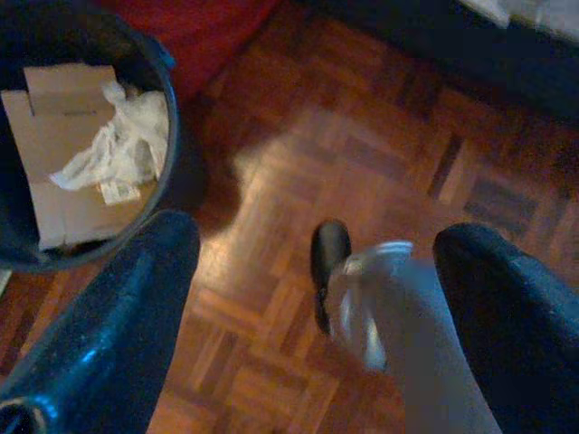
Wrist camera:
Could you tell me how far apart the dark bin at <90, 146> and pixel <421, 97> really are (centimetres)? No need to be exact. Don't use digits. fifty-five centimetres
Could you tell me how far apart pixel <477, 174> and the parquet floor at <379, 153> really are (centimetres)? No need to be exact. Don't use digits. eighteen centimetres
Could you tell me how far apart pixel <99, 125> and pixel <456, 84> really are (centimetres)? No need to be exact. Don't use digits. sixty centimetres
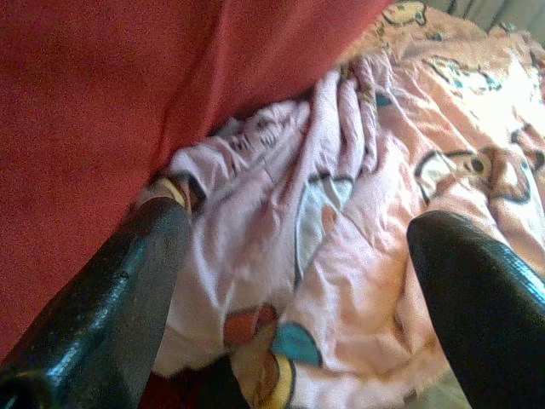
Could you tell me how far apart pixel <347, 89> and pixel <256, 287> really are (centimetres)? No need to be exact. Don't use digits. forty-three centimetres
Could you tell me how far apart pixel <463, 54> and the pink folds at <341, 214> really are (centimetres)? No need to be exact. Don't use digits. eighty-five centimetres
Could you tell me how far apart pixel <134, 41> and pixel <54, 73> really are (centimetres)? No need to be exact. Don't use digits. three centimetres
